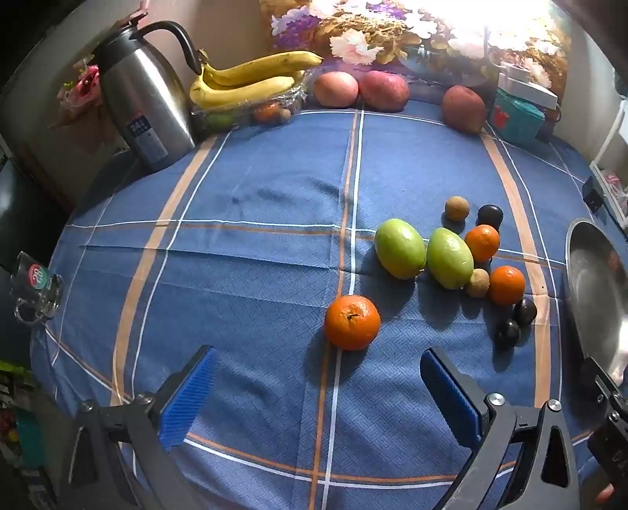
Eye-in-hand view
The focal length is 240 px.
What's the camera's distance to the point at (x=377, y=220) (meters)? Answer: About 0.219 meters.
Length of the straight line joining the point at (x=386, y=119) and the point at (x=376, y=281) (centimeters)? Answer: I'd say 25.8 centimeters.
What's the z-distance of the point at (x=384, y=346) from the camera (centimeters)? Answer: It's roughly 17.5 centimeters from the lens.
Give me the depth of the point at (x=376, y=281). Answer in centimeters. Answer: About 19.6 centimeters from the camera.
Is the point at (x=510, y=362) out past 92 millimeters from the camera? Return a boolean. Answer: True
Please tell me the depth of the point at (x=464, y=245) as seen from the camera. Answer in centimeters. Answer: 16.9 centimeters, roughly.
